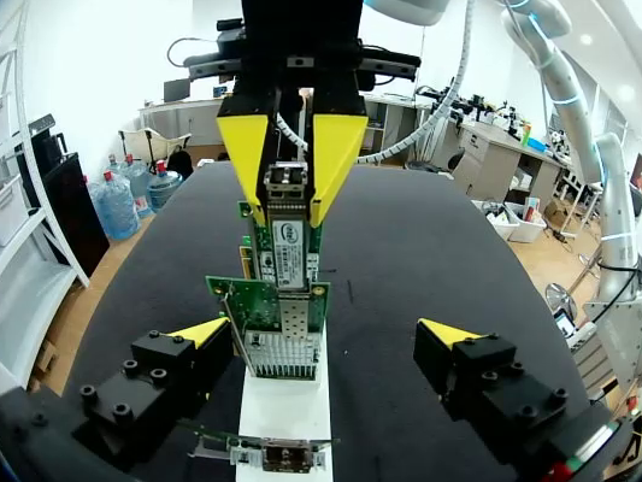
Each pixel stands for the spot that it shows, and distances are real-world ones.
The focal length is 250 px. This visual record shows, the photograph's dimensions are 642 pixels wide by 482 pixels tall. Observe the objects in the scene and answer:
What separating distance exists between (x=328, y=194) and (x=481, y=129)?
220.3 cm

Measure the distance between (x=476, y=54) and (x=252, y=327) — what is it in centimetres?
338.8

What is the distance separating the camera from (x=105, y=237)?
1.288 m

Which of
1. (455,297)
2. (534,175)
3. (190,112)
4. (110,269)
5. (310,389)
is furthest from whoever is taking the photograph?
(190,112)

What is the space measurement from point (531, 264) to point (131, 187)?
10.141ft

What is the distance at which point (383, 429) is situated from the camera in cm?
18.2

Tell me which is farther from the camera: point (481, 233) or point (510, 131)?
point (510, 131)

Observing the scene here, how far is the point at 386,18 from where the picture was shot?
190.6 cm

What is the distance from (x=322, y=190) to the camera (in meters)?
0.113

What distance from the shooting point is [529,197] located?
1720 millimetres

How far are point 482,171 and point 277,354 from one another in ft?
6.495

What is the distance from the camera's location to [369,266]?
353mm

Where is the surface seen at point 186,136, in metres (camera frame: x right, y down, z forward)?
(-1.144, -0.866, 1.790)

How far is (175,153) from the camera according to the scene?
1.742 metres

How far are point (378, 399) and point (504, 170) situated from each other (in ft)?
6.769

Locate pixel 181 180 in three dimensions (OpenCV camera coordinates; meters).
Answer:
(-0.897, -0.380, 1.414)

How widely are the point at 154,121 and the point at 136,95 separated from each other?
50.1cm

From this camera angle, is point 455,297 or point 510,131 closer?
point 455,297

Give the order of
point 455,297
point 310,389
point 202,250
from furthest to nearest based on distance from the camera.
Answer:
point 202,250
point 455,297
point 310,389

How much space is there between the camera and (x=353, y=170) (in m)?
0.608

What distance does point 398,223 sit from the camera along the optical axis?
0.442 meters

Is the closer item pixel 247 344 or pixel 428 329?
pixel 428 329

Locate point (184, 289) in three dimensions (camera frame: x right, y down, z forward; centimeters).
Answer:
(-17.7, 6.5, 29.3)
